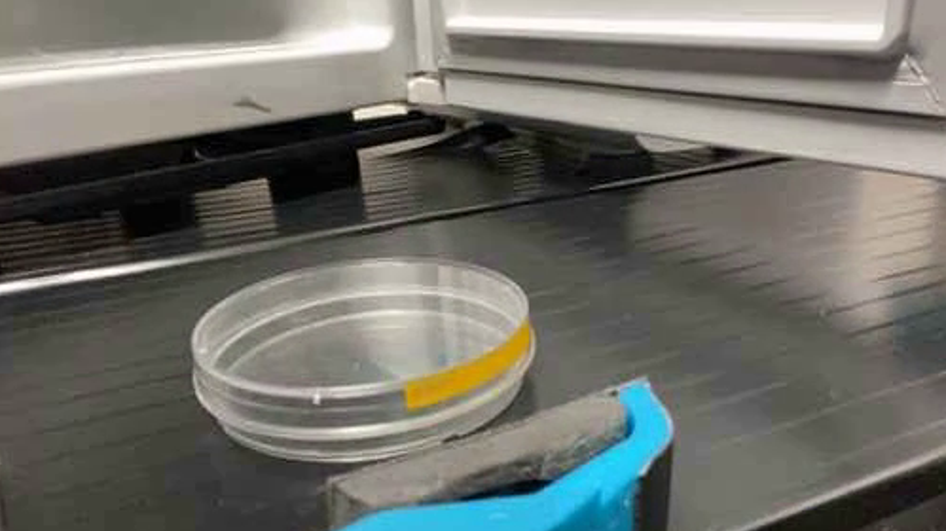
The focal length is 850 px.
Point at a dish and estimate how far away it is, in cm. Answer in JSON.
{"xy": [363, 355], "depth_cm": 25.0}
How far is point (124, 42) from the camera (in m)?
0.637
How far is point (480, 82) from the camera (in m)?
0.455
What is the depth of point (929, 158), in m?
0.283
